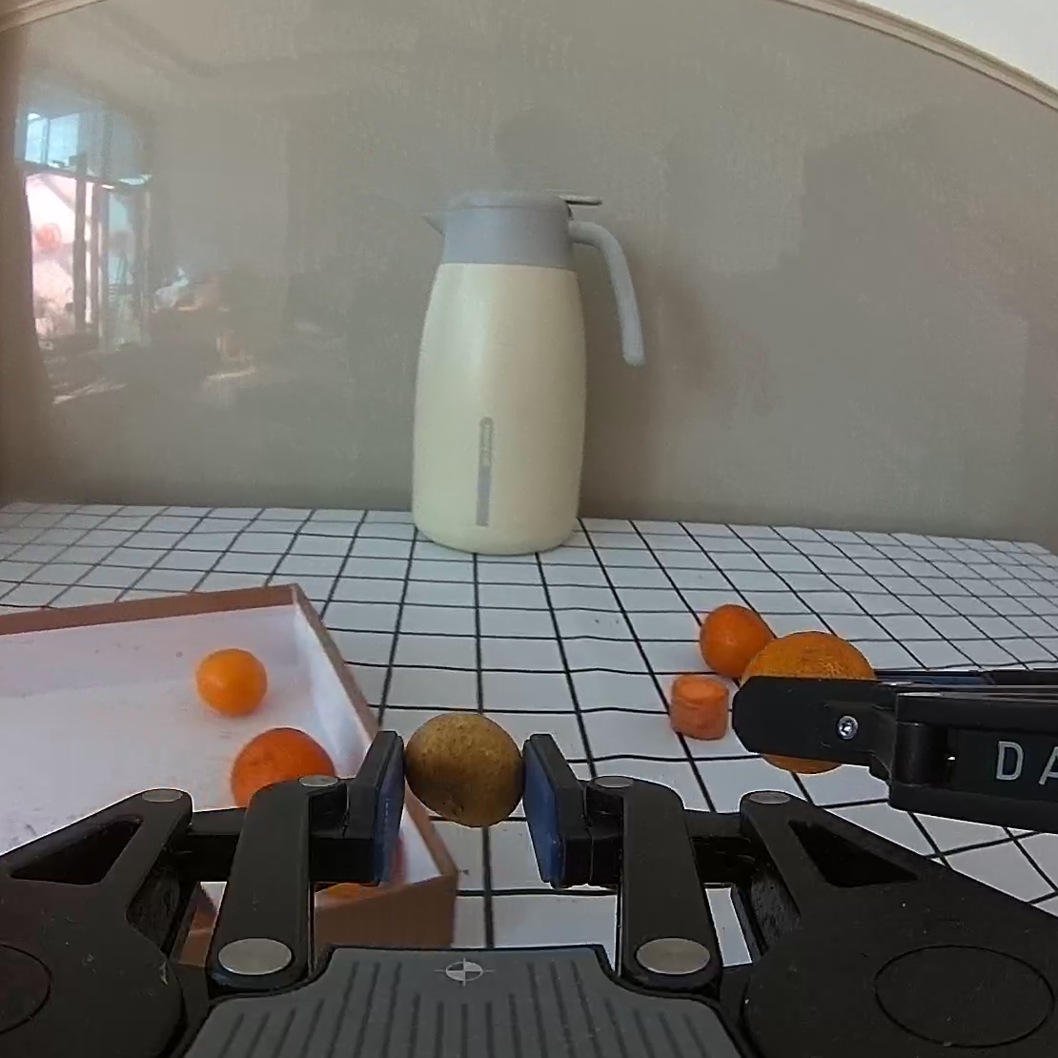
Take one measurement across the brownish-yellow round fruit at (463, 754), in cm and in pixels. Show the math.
Actual size ≈ 2.3 cm
Edge pixels: (463, 713), (463, 825)
Apparent size = 825 − 713 = 112 px
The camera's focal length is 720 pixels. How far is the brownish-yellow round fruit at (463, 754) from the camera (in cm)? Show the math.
Depth = focal length × actual size ÷ apparent size = 720 × 2.3 ÷ 112 = 14.8 cm
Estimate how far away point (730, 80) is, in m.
0.514
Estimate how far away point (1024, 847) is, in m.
0.225
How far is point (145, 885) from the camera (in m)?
0.072
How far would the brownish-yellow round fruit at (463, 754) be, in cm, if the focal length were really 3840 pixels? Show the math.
Depth = focal length × actual size ÷ apparent size = 3840 × 2.3 ÷ 112 = 78.9 cm
